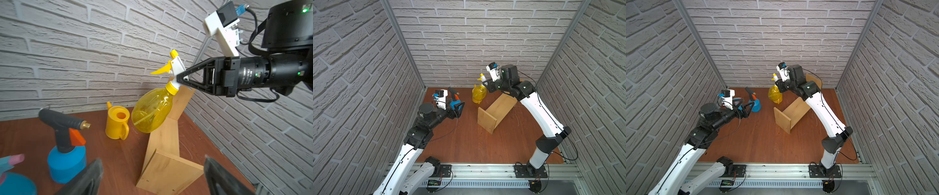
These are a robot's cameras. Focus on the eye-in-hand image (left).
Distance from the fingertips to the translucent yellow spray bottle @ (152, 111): 17.4 cm.
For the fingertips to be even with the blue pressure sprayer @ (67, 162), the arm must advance 13.8 cm.
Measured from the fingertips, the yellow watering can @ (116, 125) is 41.4 cm away.
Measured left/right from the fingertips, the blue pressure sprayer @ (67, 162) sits 24.3 cm left.
